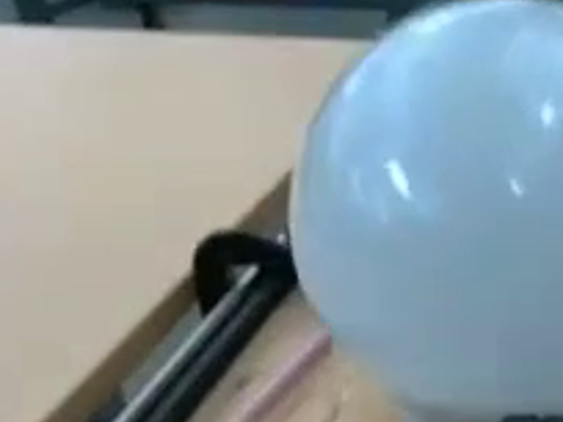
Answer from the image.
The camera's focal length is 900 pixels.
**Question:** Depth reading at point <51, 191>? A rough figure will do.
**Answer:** 32 in.

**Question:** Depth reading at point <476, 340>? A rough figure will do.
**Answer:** 5 in.

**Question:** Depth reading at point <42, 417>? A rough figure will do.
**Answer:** 21 in.

